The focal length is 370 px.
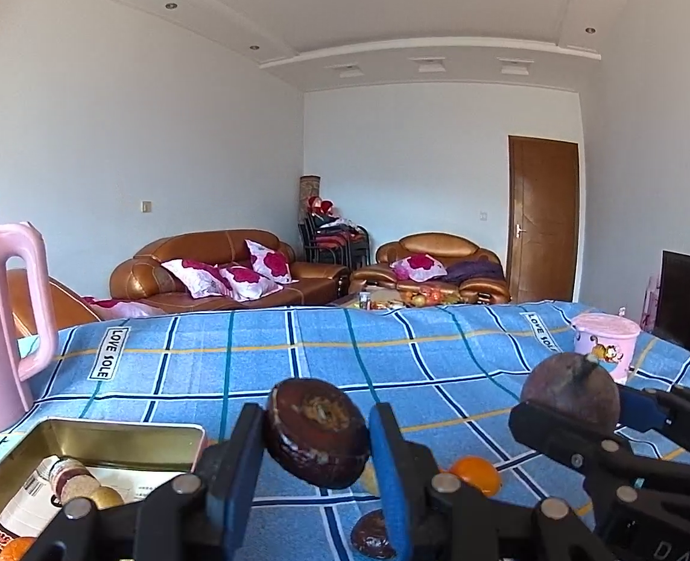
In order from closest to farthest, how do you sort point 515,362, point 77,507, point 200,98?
point 77,507 < point 515,362 < point 200,98

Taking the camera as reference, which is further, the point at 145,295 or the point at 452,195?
the point at 452,195

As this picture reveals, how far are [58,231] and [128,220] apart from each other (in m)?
0.59

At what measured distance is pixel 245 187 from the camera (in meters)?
3.68

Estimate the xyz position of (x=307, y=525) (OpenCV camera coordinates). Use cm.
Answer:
(-2.2, 15.6, 19.7)

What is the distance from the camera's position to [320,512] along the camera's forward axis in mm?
210

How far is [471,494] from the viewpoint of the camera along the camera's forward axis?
0.07 meters

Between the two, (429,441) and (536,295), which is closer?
(429,441)

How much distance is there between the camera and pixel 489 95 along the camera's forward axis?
3868 millimetres

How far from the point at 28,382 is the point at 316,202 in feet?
13.58

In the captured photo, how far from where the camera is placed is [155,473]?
22.7 cm

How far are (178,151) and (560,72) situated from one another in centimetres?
403.9

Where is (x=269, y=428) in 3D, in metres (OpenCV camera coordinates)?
(-0.023, 0.045, 0.105)

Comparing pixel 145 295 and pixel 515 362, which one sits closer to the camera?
pixel 515 362

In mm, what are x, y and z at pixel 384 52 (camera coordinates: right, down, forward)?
(461, -2454, 3394)

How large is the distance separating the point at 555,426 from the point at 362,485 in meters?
0.17

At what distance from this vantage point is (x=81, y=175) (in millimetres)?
1966

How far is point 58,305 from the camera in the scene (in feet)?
3.00

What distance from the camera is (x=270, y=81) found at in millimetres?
3907

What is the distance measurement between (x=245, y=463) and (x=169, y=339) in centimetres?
39.2

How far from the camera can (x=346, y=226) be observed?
4.17 m

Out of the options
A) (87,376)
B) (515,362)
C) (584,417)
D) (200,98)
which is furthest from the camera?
(200,98)

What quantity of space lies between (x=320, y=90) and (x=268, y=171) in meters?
1.53
